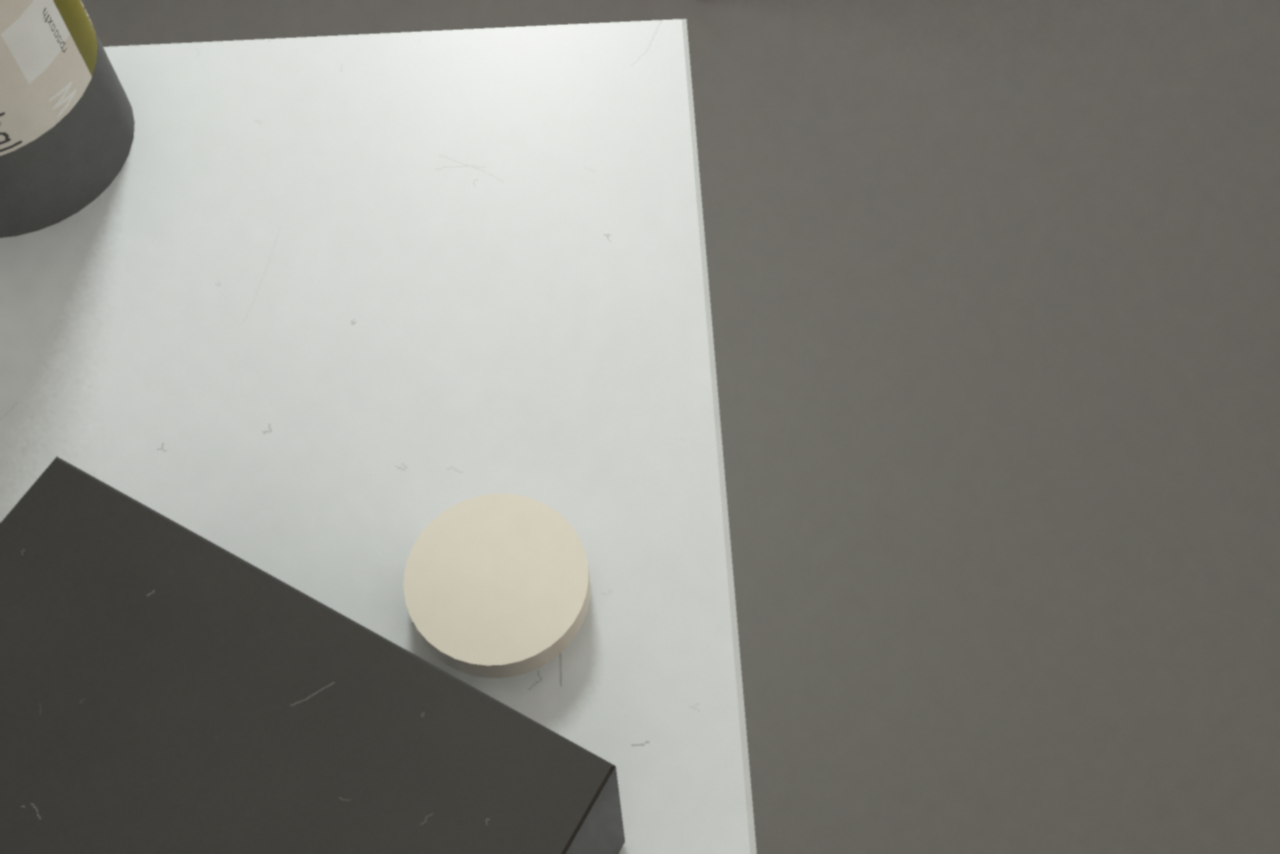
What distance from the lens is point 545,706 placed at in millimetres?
422

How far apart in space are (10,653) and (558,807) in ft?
0.462

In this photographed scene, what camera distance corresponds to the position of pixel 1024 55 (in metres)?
1.640

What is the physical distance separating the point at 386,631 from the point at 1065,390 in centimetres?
111.6

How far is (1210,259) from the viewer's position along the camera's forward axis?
4.916 feet

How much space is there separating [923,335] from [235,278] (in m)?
1.054

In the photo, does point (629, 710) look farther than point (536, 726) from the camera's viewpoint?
Yes

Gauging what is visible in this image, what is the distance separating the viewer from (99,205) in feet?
1.692

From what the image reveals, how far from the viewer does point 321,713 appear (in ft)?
1.114

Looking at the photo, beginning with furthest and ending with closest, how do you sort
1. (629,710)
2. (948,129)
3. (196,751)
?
1. (948,129)
2. (629,710)
3. (196,751)

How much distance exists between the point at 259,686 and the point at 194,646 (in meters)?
0.020

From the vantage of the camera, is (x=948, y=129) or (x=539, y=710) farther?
(x=948, y=129)

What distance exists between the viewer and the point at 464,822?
32.6cm

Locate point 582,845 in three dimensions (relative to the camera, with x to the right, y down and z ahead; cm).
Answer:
(-1.4, 10.0, 33.9)

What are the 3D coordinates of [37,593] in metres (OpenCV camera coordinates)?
(-0.151, 0.042, 0.356)

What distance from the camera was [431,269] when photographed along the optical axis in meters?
0.499

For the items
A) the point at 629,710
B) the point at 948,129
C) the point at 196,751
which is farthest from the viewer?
the point at 948,129

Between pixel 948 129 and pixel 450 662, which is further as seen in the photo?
pixel 948 129

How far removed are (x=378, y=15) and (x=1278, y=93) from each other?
1042 millimetres

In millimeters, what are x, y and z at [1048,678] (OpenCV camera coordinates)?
(369, 227, 1281)

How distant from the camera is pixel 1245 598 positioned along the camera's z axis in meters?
1.315

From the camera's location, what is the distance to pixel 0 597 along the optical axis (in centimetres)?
35.5

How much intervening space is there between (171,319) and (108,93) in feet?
0.288
